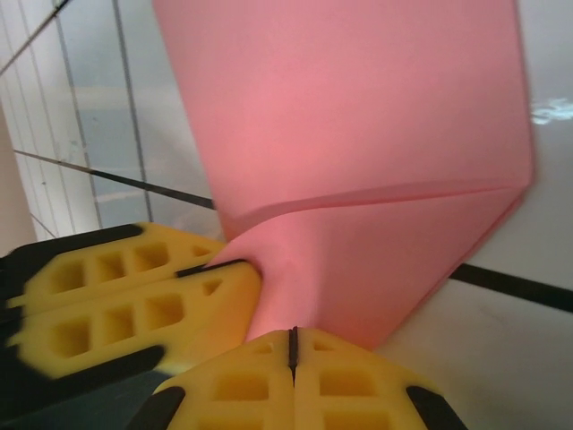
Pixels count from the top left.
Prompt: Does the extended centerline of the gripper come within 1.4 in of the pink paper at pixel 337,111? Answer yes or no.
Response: No

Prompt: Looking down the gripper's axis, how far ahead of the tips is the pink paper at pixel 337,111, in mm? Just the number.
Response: 17

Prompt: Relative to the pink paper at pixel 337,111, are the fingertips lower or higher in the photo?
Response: Lower

